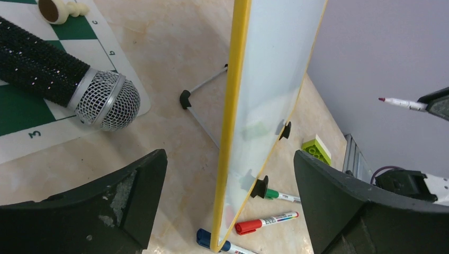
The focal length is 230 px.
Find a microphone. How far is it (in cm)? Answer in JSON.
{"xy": [91, 91], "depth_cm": 17.1}
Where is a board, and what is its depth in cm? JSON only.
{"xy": [39, 124], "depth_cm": 17.6}
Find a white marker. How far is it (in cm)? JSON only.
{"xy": [412, 105], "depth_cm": 27.0}
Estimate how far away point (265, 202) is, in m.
0.334
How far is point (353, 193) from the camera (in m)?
0.083
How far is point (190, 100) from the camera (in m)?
0.305
